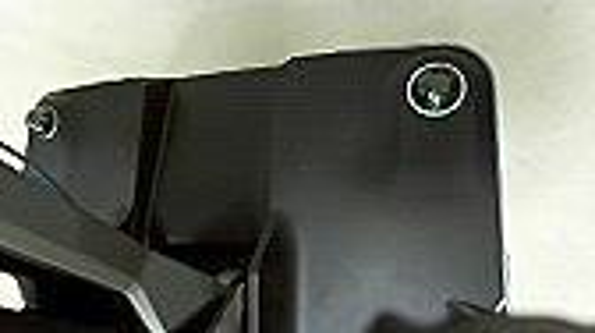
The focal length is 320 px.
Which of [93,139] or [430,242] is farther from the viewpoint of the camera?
[93,139]

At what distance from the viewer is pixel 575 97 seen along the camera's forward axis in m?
0.507

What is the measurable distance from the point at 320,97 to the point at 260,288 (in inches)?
8.07

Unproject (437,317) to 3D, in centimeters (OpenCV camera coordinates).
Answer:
(12.9, 13.9, 29.3)

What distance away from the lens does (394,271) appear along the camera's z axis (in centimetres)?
31.0

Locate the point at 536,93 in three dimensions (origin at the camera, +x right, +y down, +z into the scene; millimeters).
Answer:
(392, -118, 522)

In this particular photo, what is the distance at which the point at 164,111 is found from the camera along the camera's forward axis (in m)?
0.460

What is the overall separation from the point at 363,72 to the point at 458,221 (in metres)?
0.175

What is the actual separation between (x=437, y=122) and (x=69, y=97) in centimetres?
50.6

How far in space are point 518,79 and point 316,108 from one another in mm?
401

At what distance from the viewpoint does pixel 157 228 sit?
0.430 m

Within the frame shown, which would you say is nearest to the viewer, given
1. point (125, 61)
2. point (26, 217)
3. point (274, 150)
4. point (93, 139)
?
point (26, 217)

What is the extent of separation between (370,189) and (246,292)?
0.507 feet

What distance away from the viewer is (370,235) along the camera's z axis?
0.319m

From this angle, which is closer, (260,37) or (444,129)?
(444,129)

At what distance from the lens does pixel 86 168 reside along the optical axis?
448 millimetres

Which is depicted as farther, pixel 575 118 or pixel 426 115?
pixel 575 118

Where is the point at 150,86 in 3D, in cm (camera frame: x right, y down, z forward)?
(-20.3, -11.0, 44.5)

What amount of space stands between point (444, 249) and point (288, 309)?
0.535 feet

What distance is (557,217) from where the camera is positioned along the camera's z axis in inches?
19.98

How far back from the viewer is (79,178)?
449 mm

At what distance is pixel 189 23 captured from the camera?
0.729 meters

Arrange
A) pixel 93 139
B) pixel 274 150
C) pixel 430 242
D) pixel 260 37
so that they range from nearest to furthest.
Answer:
pixel 430 242, pixel 274 150, pixel 93 139, pixel 260 37
